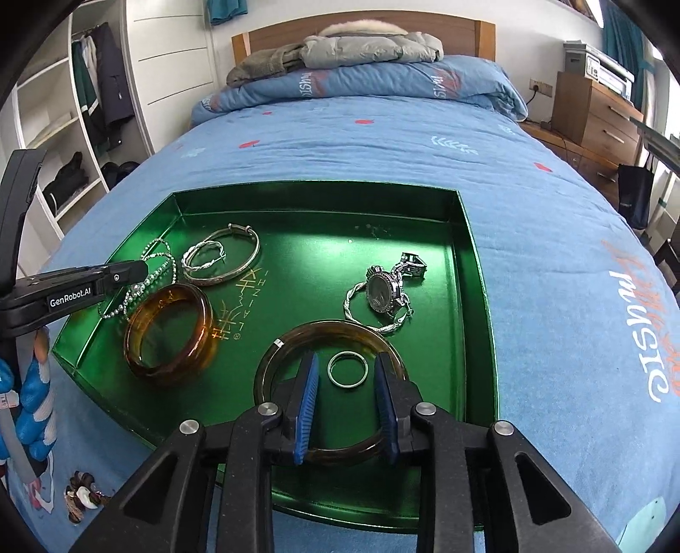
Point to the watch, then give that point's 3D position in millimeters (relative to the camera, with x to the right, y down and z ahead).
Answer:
[384, 289], at (22, 0, 147)

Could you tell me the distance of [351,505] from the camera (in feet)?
0.28

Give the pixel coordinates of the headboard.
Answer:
(272, 38)

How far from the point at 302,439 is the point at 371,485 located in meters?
0.06

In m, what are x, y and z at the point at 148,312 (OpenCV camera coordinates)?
(-0.150, 0.017, 0.156)

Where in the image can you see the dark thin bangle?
(280, 353)

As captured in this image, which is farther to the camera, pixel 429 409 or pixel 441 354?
pixel 441 354

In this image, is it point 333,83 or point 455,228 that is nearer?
point 455,228

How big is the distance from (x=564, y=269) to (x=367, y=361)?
0.19 metres

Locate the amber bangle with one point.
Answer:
[169, 335]

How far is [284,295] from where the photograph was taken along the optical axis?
0.559ft

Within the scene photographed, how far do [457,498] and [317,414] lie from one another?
8.8cm

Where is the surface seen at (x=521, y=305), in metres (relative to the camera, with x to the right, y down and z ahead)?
(0.122, 0.011, 0.152)

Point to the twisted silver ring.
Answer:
(204, 257)

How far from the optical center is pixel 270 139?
44.8cm

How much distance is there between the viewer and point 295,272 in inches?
7.28

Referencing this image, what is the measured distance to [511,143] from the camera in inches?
17.24

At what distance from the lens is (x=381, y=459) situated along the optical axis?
0.10 meters

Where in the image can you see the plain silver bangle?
[244,264]

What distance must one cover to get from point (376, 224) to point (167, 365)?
18.8 centimetres

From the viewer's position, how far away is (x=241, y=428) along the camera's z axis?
0.206 feet

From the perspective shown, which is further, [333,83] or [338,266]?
[333,83]

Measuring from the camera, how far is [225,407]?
120 millimetres
